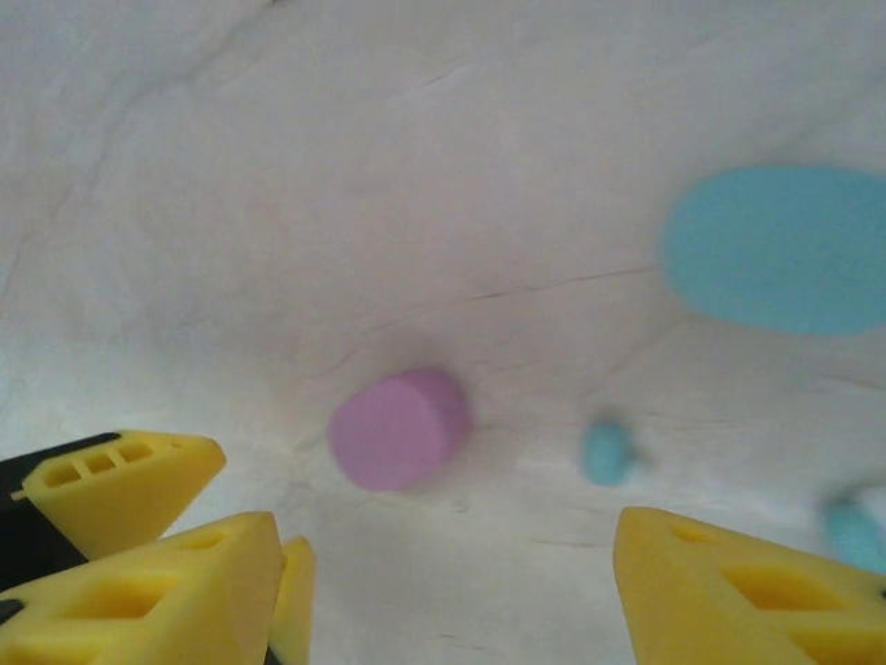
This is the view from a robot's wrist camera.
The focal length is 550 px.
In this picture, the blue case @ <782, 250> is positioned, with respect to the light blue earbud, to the right.
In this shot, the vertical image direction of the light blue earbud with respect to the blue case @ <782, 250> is down.
